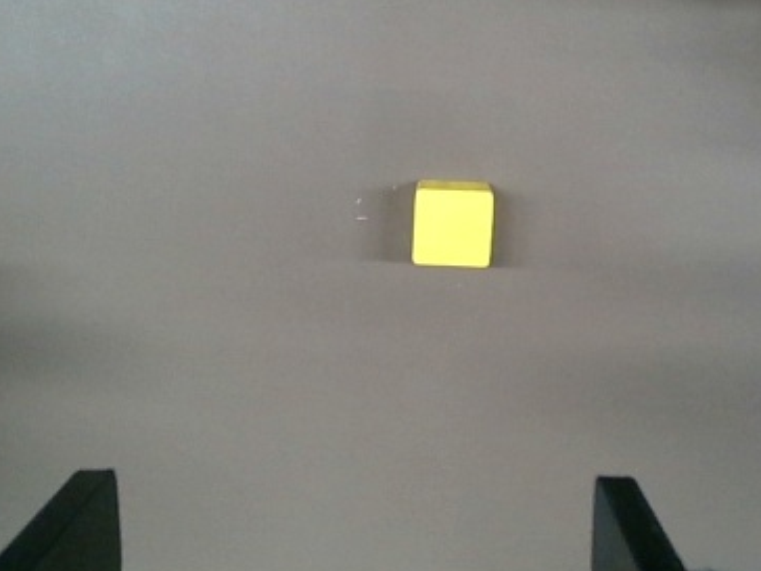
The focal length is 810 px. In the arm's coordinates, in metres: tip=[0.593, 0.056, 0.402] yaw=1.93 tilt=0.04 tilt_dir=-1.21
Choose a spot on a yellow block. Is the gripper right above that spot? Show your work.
Yellow block: pixel (456, 210)
Spot straight below the gripper: (416, 231)
Error right in the image ≈ 0.025 m
Error up in the image ≈ 0.013 m
Image right, in the arm's axes = (cos(yaw), sin(yaw)) = (cos(1.93), sin(1.93)) = (-0.352, 0.936)
Image up, in the arm's axes = (-sin(yaw), cos(yaw)) = (-0.936, -0.352)
Move = error right * image right + error up * image up = 0.025 * (-0.352, 0.936) + 0.013 * (-0.936, -0.352) = (-0.021, 0.019) m
New position = tip + move = (0.593, 0.056) + (-0.021, 0.019) = (0.572, 0.075) m
Distance to move = sqrt((-0.021)^2 + 0.019^2) = 0.028 m
Lined up (within 0.02 m)? 0.028 >= 0.02, so no
